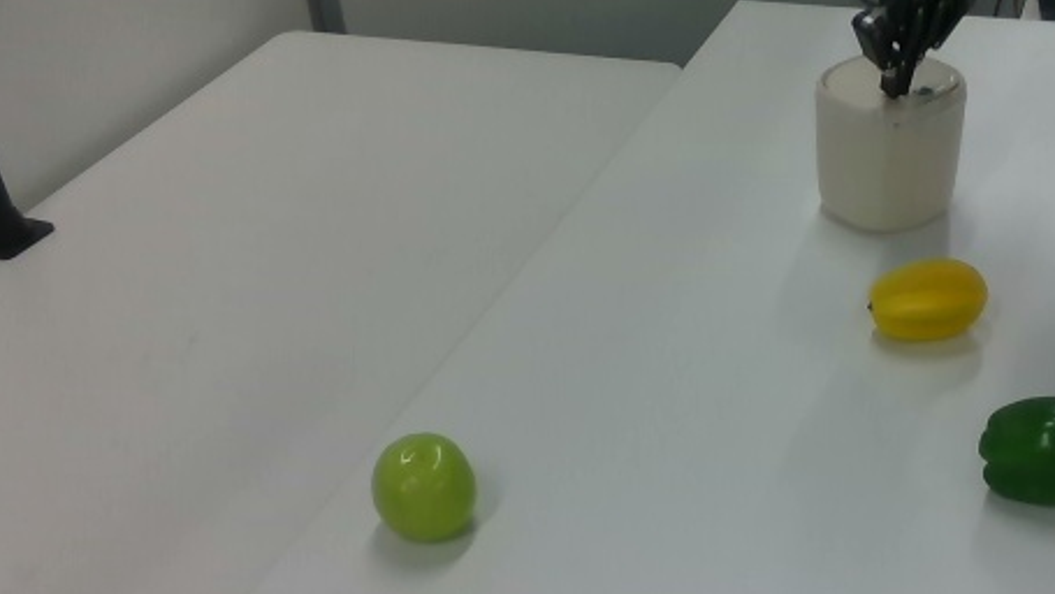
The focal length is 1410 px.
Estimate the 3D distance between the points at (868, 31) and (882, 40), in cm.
1.9
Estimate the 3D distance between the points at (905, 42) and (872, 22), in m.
0.05
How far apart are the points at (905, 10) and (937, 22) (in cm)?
4.6
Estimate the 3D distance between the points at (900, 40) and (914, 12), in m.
0.04
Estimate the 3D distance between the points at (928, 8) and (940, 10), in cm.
1.1
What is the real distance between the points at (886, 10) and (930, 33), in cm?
6.3
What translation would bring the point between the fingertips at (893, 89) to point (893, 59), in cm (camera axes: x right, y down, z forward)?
-0.9, -1.6, -5.5
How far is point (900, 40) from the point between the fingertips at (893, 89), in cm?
7.0
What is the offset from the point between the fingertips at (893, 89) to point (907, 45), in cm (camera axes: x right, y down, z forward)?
0.2, -2.6, -6.6
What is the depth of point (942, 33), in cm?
130.9
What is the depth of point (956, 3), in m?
1.30
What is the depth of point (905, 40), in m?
1.28
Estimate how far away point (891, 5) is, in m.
1.24
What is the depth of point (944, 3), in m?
1.27
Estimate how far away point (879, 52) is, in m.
1.27
